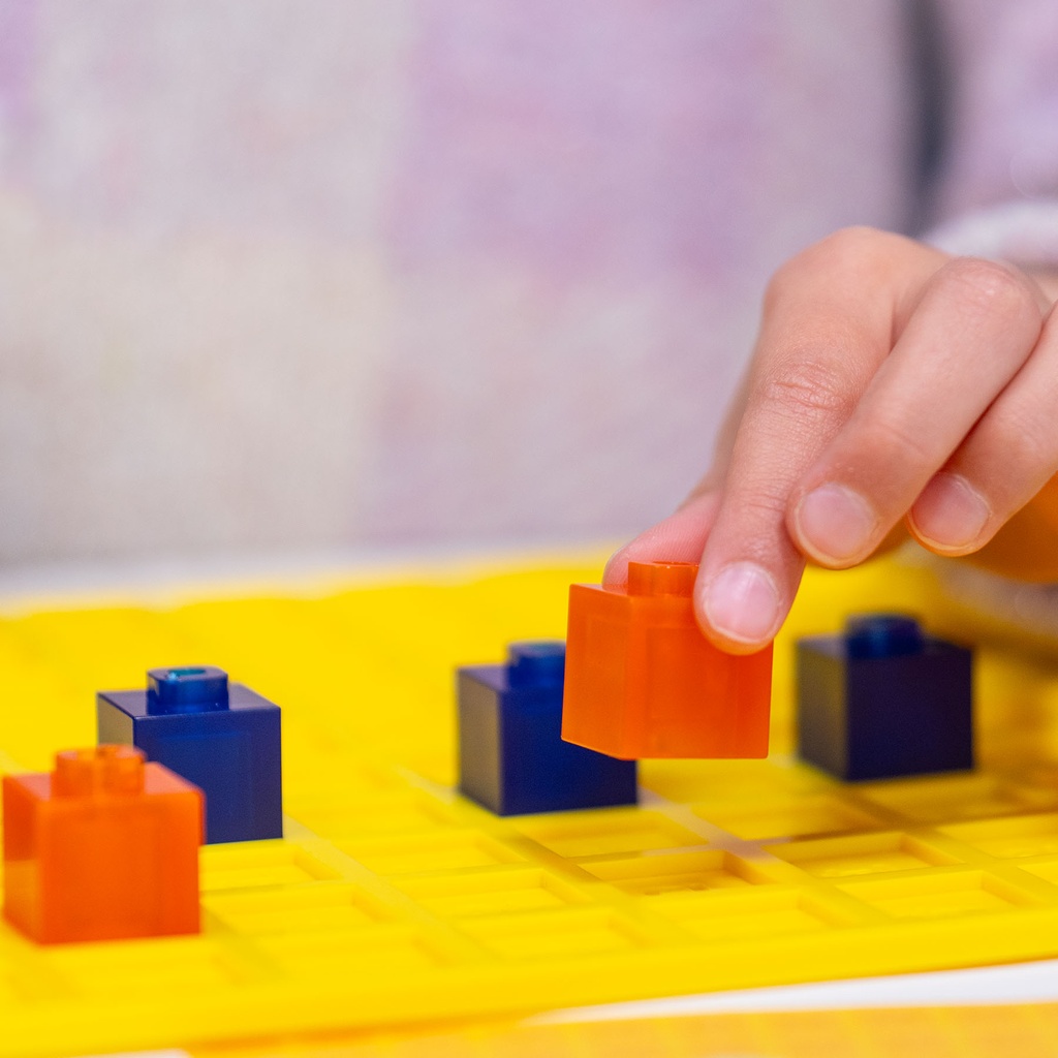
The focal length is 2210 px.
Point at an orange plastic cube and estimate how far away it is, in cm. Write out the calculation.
Position in the image: (659, 674)
Opposite edges: (570, 611), (767, 752)
Apparent size = √((767 − 570)² + (752 − 611)²) = 242 px
Real size ≈ 2.8 cm
Distance = focal length × real size / apparent size = 2210 × 2.8 / 242 = 25.6 cm
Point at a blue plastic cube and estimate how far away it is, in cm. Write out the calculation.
Position in the image: (207, 744)
Opposite edges: (104, 691), (280, 809)
Apparent size = √((280 − 104)² + (809 − 691)²) = 212 px
Real size ≈ 2.5 cm
Distance = focal length × real size / apparent size = 2210 × 2.5 / 212 = 26.1 cm
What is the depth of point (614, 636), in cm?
25.3
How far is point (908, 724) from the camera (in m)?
0.301
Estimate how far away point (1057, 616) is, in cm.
34.5
